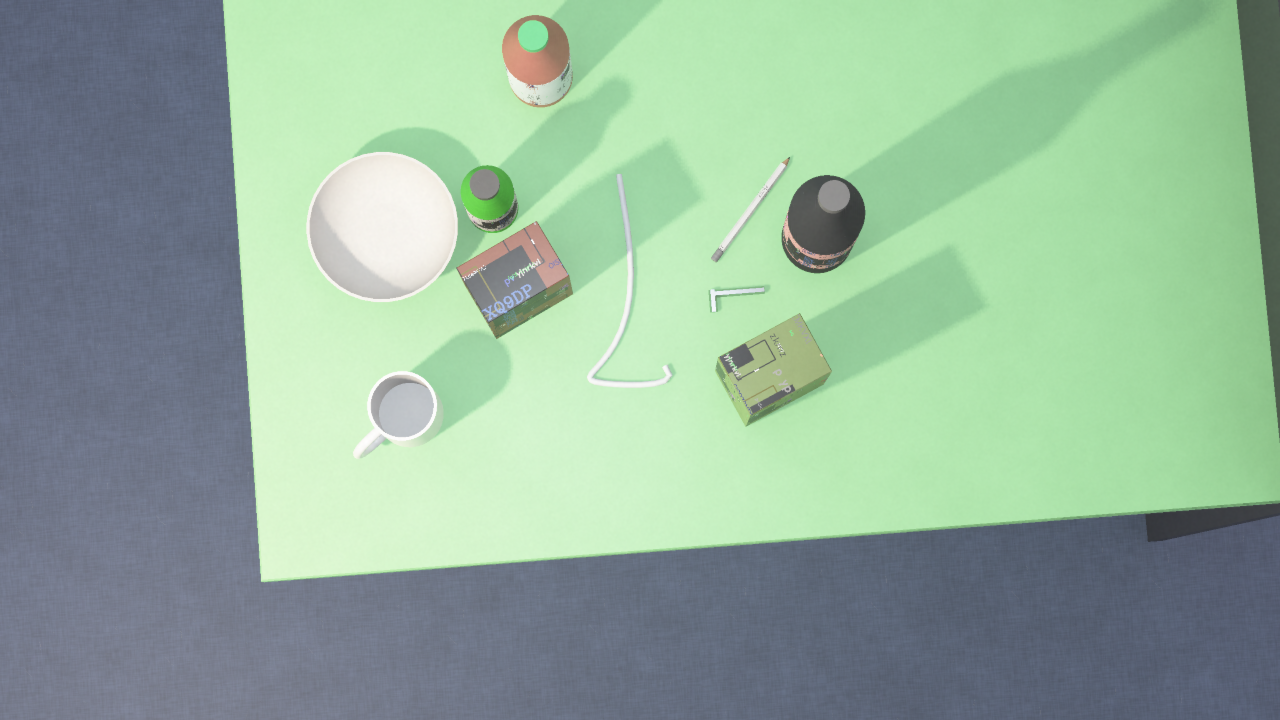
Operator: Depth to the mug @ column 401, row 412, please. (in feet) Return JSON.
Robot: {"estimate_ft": 10.5}
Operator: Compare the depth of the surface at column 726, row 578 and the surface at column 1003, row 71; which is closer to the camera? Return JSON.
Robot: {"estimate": "surface at column 1003, row 71"}
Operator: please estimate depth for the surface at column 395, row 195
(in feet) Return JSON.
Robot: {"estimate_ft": 10.6}
